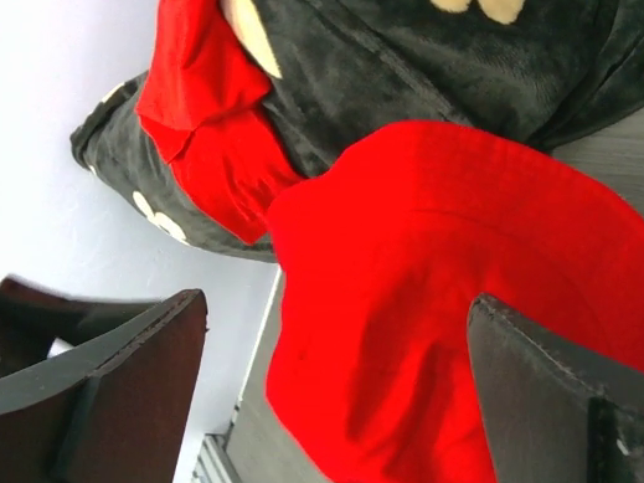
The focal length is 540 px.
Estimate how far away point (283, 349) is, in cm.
26.4
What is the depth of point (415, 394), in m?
0.229
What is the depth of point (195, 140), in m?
0.516
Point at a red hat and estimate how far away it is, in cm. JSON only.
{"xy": [447, 217], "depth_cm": 25.4}
